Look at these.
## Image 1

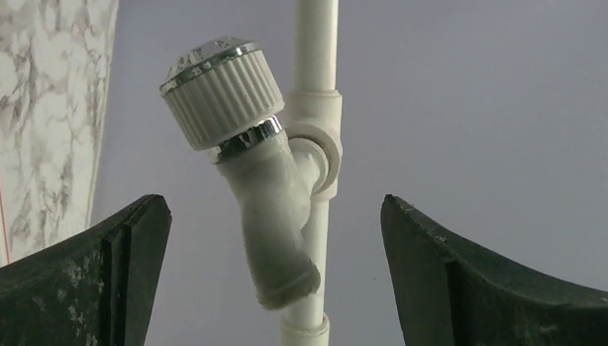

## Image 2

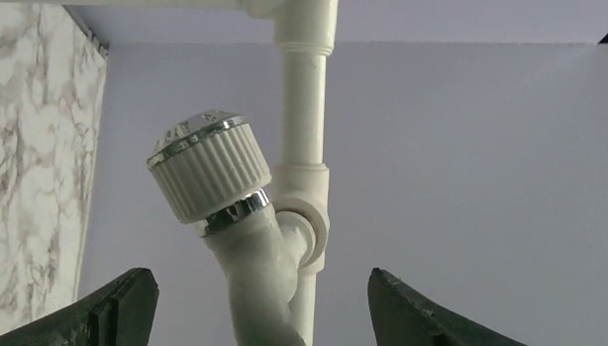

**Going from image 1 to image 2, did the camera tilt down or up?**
Up.

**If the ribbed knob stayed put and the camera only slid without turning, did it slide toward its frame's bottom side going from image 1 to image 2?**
No.

